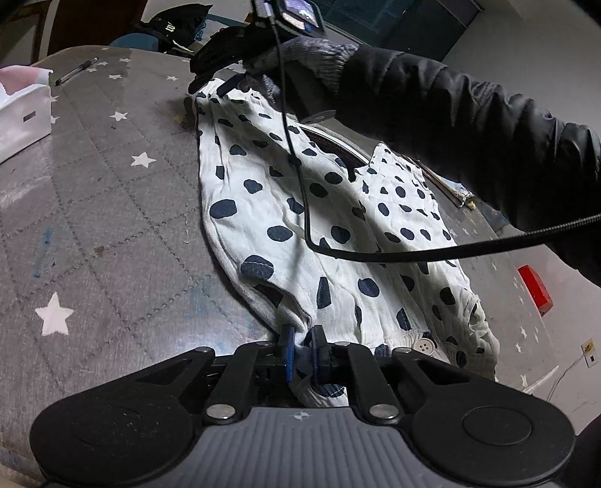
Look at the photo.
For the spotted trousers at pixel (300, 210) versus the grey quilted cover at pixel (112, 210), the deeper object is the spotted trousers.
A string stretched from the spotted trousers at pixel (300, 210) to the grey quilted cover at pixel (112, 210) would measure seventeen centimetres.
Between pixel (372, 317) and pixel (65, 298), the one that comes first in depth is pixel (65, 298).
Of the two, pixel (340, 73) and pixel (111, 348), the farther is pixel (340, 73).
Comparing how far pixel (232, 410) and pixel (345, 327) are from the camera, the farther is pixel (345, 327).
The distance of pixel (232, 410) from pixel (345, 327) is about fourteen centimetres.
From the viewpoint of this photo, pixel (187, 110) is thirty-one centimetres away.
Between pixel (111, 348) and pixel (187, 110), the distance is thirty-two centimetres.
